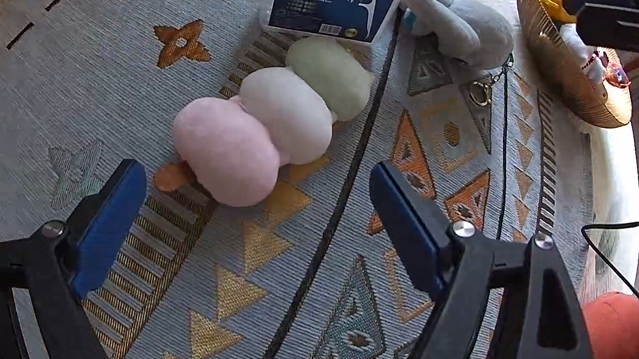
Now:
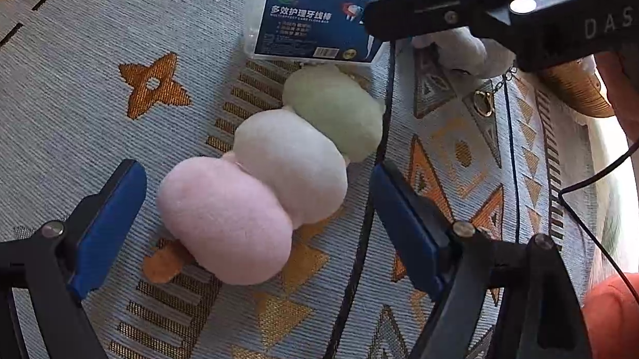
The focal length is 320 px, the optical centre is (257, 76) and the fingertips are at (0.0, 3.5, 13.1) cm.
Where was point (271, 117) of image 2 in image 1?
[273, 73]
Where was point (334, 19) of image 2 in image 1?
[336, 0]
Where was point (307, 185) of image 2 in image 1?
[296, 130]
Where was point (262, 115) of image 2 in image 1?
[265, 71]
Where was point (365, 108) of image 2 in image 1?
[355, 75]
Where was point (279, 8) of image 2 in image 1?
out of view
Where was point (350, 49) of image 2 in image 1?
[351, 29]
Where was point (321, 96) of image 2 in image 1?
[318, 62]
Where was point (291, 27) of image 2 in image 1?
[299, 4]
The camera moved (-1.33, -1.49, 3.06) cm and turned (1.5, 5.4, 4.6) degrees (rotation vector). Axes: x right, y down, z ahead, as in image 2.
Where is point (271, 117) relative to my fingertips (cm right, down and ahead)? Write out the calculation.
Same point in image 1: (273, 73)
Lens distortion: small
Corrected for the turn = (273, 73) rotated by (-1.5, -5.4, -4.6) degrees = (243, 81)
Parallax in y = 81 - 117 = -36 px
Pixels from centre = 81 - 76 = 5 px
Depth = (focal length · move down - pixels from centre · move ahead) / parallax = (320 · (-1.49) - 5 · 3.06) / (-36) = (-476.8 - 15.3) / (-36) = -492.1 / (-36) = 13.7 cm
Right of the camera = (x - centre x) · depth / focal length = (271 - 257) · 13.7 / 320 = 0.6 cm
Down from the camera = (y - centre y) · depth / focal length = (117 - 76) · 13.7 / 320 = 1.8 cm
Offset = (right, down, depth) - fingertips = (0.6, 1.8, 13.7) - (0.0, 3.5, 13.1) = (0.6, -1.7, 0.6) cm
Between the fingers? maybe
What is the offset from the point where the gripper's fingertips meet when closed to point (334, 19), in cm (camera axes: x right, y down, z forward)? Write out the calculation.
Same point in image 1: (336, 0)
Lens distortion: small
Corrected for the turn = (336, 0) rotated by (-1.5, -5.4, -4.6) degrees = (298, 5)
Parallax in x = 298 - 334 = -36 px
Pixels from centre = 298 - 257 = 41 px
Depth = (focal length · move right - pixels from centre · move ahead) / parallax = (320 · (-1.33) - 41 · 3.06) / (-36) = (-425.6 - 125.46) / (-36) = -551.06 / (-36) = 15.3 cm
Right of the camera = (x - centre x) · depth / focal length = (334 - 257) · 15.3 / 320 = 3.7 cm
Down from the camera = (y - centre y) · depth / focal length = (19 - 76) · 15.3 / 320 = -2.7 cm
Offset = (right, down, depth) - fingertips = (3.7, -2.7, 15.3) - (0.0, 3.5, 13.1) = (3.7, -6.2, 2.2) cm
Between the fingers? no
